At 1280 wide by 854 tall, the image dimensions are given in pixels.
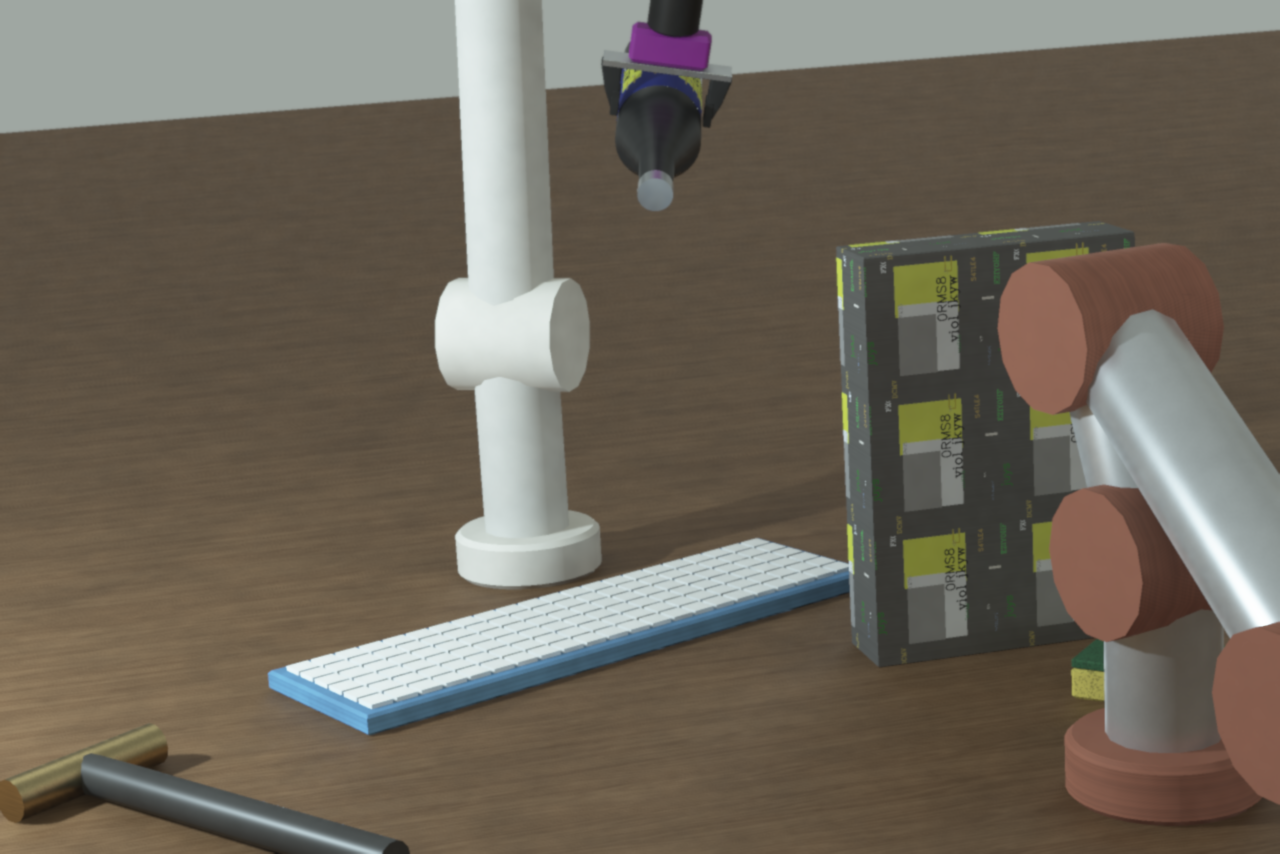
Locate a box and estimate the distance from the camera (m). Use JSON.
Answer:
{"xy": [950, 448], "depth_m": 1.598}

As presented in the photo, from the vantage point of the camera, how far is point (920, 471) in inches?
62.84

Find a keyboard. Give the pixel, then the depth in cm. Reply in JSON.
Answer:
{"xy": [558, 635], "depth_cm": 167.3}

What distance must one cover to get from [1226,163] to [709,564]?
2.380 metres

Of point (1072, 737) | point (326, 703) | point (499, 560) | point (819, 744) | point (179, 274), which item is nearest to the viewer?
point (1072, 737)

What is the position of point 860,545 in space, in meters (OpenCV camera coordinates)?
(0.148, 0.080, 1.628)

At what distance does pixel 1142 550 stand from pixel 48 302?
226.9cm

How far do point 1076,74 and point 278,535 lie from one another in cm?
389.1

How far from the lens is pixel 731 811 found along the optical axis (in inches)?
54.74

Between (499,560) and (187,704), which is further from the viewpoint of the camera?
(499,560)

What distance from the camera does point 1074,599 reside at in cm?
135.5

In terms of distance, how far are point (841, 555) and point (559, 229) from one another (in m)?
1.851

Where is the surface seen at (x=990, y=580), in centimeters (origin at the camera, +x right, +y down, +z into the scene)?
(23.5, 10.3, 162.5)

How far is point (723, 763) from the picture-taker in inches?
57.67

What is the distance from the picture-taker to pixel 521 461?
72.50 inches

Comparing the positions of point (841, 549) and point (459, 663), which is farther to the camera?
point (841, 549)

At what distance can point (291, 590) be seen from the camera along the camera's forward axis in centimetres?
187.7

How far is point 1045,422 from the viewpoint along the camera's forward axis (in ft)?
5.283

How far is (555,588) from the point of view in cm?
184.1
